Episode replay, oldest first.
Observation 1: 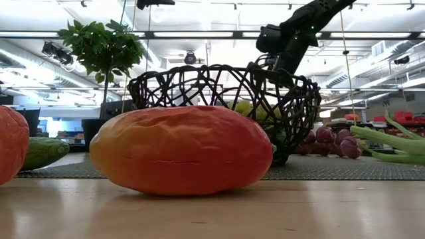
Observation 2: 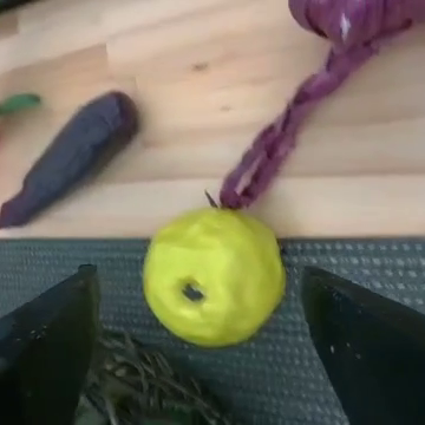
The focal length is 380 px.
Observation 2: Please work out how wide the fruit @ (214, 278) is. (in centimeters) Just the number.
7.6
